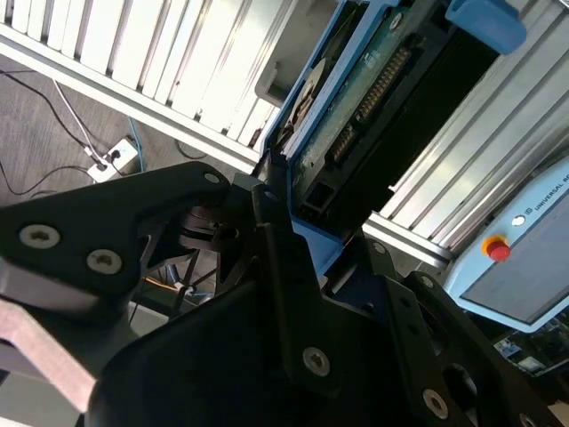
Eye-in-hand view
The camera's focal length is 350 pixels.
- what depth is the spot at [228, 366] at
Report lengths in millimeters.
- ~64 mm
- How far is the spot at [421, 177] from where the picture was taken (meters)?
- ~0.508 m
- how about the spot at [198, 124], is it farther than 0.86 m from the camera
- no
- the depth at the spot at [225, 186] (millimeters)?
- ~110 mm
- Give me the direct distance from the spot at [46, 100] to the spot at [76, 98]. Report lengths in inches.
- ~4.9 in
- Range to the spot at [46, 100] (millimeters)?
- ~1313 mm
